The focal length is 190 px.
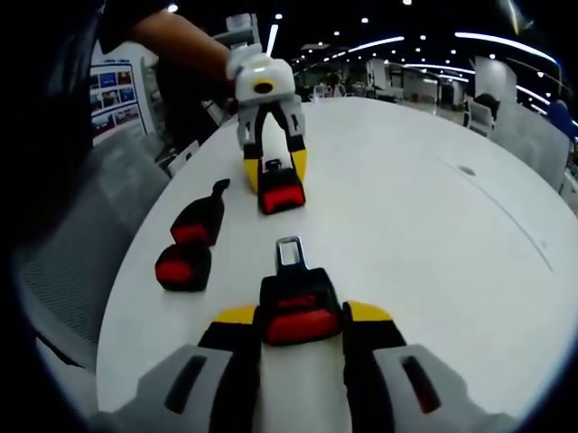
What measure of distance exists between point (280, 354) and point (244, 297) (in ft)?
0.18

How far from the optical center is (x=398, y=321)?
0.11 meters

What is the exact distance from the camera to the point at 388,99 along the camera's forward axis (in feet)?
12.90

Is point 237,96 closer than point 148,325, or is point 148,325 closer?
point 148,325

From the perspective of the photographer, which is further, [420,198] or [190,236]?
[420,198]

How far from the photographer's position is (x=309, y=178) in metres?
0.27

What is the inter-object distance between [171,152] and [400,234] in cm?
185.3

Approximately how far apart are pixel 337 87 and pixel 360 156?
5484 millimetres

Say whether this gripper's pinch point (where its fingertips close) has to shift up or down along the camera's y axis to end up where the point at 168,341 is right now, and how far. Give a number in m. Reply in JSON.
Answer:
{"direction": "down", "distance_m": 0.038}

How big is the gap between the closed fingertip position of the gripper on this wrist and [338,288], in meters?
0.03

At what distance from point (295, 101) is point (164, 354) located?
1.050 ft

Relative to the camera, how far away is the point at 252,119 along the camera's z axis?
0.23 m

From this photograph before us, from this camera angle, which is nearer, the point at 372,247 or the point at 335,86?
the point at 372,247

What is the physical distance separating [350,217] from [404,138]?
13.93 inches

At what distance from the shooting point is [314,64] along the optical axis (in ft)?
15.21

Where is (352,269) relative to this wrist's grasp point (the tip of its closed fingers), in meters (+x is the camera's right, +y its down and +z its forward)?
(0.042, -0.023, 0.022)

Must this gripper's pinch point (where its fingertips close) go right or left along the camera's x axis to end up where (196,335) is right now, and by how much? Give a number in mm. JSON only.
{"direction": "left", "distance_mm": 82}

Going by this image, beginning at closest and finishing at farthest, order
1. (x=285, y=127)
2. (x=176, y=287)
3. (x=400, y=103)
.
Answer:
(x=176, y=287)
(x=285, y=127)
(x=400, y=103)

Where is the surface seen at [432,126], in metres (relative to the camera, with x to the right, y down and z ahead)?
(0.513, -0.358, 0.513)

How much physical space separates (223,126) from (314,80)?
5.88 metres

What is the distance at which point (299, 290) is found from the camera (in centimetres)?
11.0

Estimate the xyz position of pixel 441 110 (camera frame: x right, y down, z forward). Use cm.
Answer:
(419.1, -321.5, 355.8)

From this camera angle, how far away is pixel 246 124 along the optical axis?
0.769 feet

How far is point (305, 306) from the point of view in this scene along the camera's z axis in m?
0.10

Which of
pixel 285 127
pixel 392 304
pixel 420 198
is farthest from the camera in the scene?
pixel 285 127

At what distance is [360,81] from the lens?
4342 millimetres

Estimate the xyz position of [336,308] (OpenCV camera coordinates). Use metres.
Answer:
(0.024, 0.051, 0.103)
